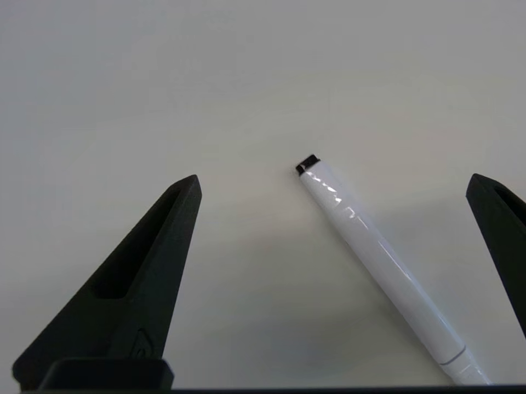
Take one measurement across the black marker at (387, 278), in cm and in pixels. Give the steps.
Actual size ≈ 1.5 cm
Edges: (378, 285), (404, 266)
Size in pixels = √((404 − 378)² + (285 − 266)²) = 32 px
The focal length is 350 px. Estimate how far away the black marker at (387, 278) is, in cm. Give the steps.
Depth = focal length × actual size / size in pixels = 350 × 1.5 / 32 = 16.4 cm
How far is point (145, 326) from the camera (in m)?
0.08
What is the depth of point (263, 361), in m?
0.17
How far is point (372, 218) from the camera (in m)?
0.18
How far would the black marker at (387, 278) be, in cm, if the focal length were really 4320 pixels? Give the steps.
Depth = focal length × actual size / size in pixels = 4320 × 1.5 / 32 = 202.5 cm
